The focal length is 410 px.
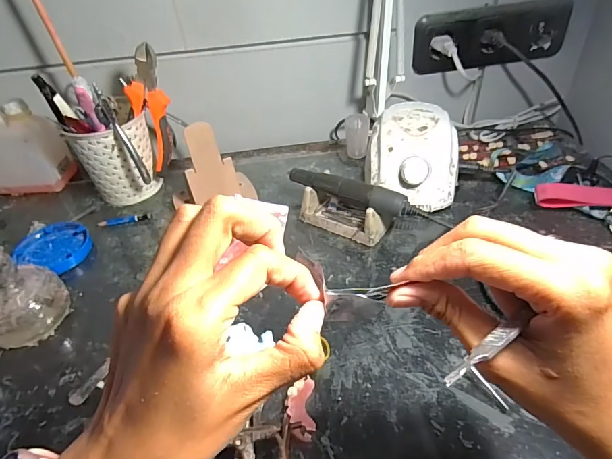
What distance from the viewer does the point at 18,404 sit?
0.34m

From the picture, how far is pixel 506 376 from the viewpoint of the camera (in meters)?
0.17

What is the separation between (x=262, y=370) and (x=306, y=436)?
6.10 inches

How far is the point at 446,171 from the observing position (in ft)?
1.53

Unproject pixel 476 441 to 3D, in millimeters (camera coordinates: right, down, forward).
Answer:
(125, 155, 299)

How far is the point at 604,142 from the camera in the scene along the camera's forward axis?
1.891 ft

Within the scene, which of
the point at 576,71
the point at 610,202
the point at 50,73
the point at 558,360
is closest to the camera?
the point at 558,360

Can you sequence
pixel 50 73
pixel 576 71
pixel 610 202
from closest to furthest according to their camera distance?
pixel 610 202 → pixel 50 73 → pixel 576 71

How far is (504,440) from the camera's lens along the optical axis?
0.30 metres

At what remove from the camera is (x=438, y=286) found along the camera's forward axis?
0.627ft

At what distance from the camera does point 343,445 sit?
0.30 m

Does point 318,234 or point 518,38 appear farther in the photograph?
point 518,38

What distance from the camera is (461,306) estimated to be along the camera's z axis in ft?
0.62

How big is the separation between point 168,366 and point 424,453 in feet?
0.74

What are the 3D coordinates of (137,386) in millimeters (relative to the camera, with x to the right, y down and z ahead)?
(-66, 61, 160)

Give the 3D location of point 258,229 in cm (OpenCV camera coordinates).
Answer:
(-2.1, 0.0, 18.0)

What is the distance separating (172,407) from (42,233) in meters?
0.43

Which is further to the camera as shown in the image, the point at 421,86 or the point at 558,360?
the point at 421,86

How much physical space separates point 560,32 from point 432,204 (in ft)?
1.13

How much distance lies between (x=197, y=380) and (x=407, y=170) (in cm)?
36.4

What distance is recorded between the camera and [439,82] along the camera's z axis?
2.018ft

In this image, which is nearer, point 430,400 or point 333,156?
point 430,400

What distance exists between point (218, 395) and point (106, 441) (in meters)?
0.05
